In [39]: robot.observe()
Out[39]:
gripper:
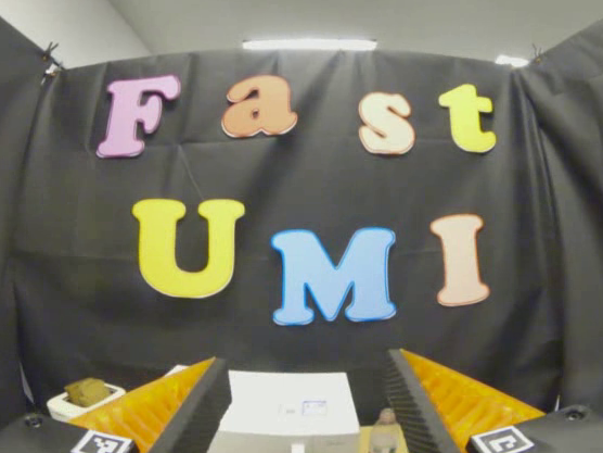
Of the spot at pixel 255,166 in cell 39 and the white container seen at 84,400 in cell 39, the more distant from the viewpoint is the spot at pixel 255,166 in cell 39.
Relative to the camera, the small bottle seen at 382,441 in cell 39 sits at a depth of 737 millimetres.
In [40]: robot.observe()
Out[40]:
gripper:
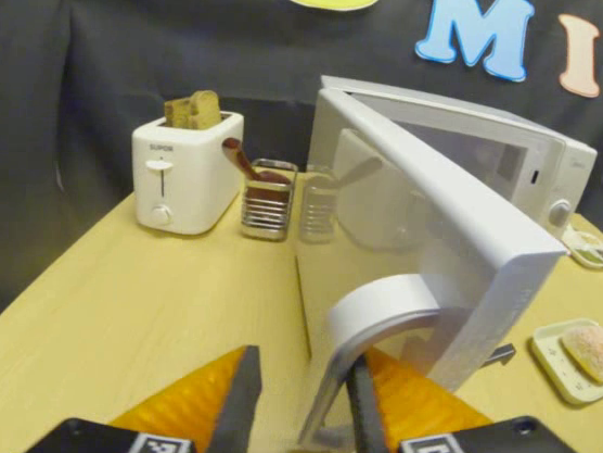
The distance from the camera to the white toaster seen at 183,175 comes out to 453 millimetres.
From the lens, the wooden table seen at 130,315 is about 352 millimetres away.
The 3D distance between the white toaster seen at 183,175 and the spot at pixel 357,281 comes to 342 millimetres.
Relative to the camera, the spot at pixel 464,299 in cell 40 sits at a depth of 95 millimetres.
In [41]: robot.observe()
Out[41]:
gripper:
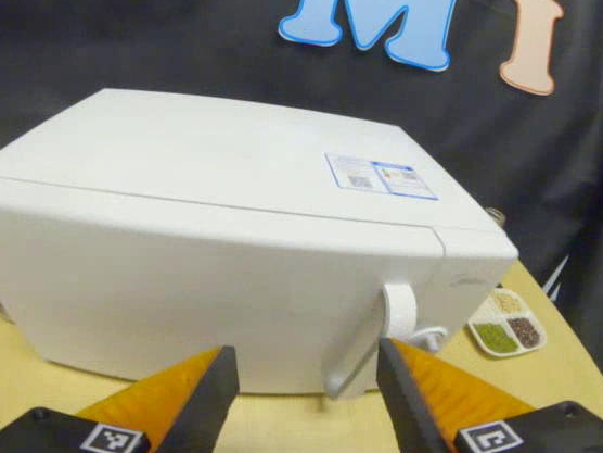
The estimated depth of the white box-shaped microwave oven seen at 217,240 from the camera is 190 millimetres.
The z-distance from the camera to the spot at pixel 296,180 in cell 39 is 1085 millimetres.
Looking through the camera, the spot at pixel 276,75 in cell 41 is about 581 millimetres away.
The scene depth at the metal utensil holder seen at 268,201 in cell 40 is 506 millimetres.
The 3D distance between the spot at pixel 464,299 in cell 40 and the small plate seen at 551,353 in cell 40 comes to 411 millimetres.
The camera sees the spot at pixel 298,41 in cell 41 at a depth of 552 millimetres.
